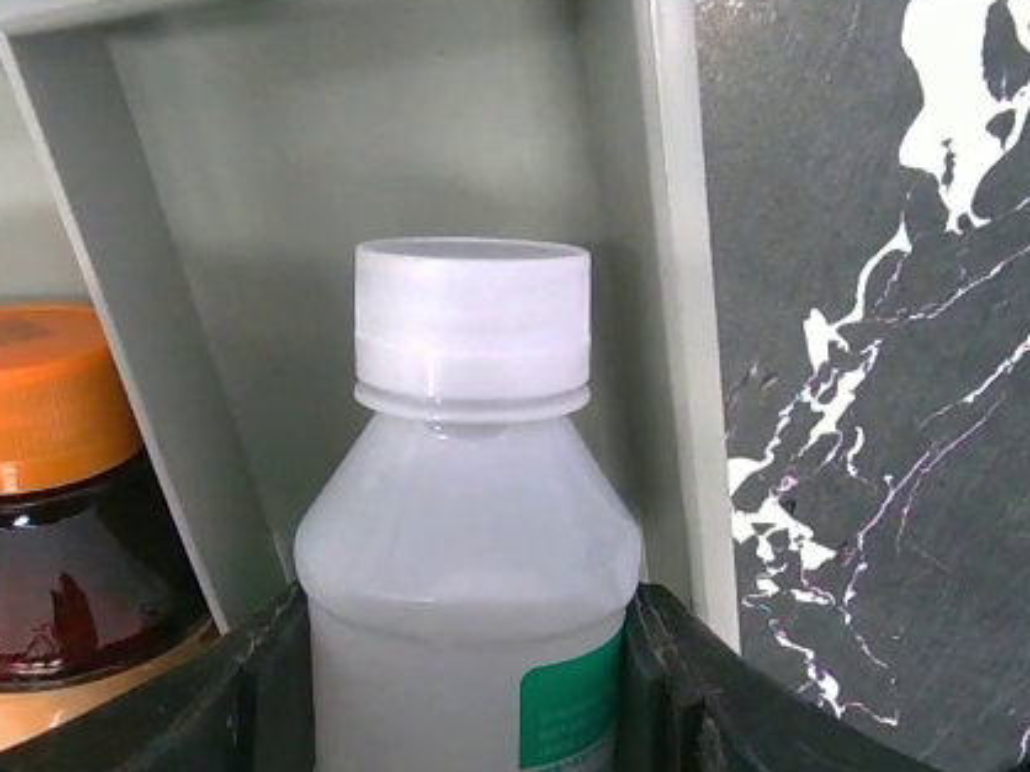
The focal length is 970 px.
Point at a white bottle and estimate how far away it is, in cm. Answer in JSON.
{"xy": [469, 551], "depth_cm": 11.0}
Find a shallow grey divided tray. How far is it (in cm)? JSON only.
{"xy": [154, 114], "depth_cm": 13.4}
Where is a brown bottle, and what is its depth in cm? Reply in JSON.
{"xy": [43, 595], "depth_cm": 12.2}
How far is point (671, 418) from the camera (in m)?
0.133
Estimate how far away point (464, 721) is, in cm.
11.3
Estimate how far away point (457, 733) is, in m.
0.114
